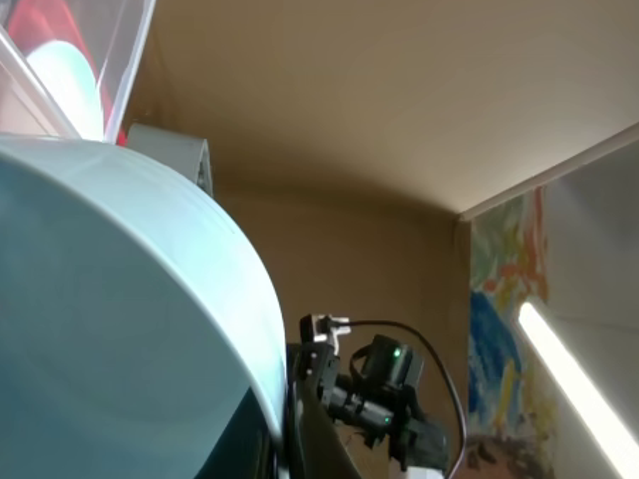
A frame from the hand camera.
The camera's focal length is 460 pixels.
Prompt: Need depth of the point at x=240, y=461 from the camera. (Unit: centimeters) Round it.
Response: 6 cm

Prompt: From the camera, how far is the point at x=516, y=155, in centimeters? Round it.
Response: 87 cm

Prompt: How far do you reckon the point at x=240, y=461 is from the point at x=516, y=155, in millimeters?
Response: 903 mm

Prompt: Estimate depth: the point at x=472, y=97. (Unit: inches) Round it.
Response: 28 in

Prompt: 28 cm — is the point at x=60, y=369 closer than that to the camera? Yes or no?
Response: yes

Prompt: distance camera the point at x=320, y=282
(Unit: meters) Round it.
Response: 1.17 m

